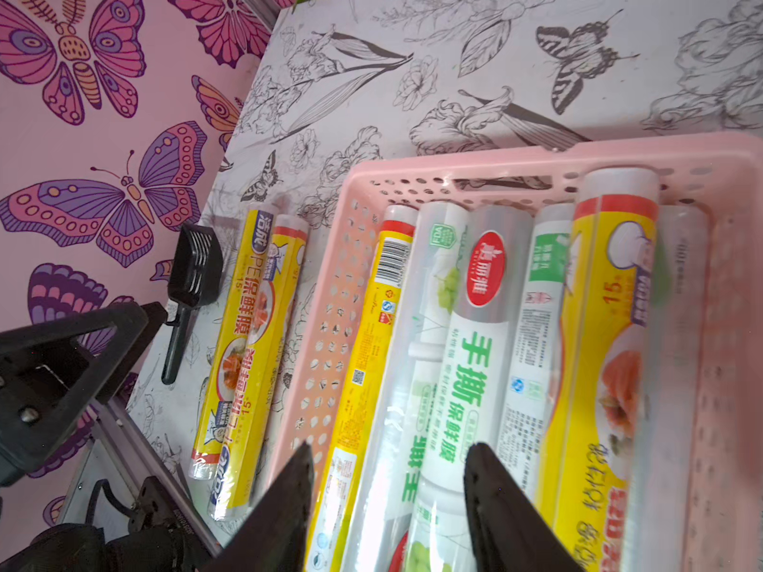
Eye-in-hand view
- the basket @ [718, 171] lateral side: Right
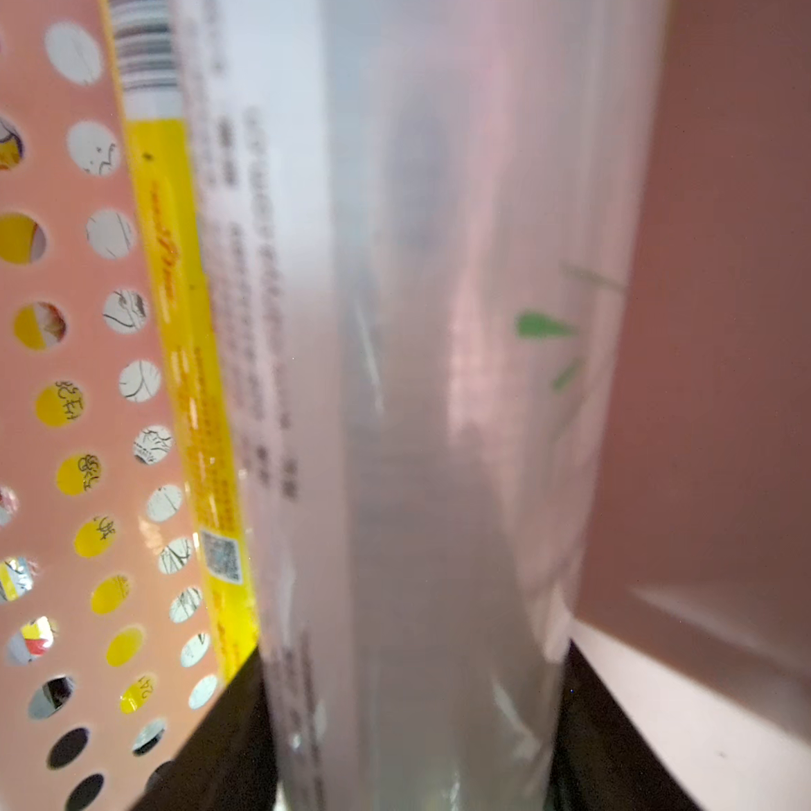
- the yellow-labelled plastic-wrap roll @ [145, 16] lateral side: Left
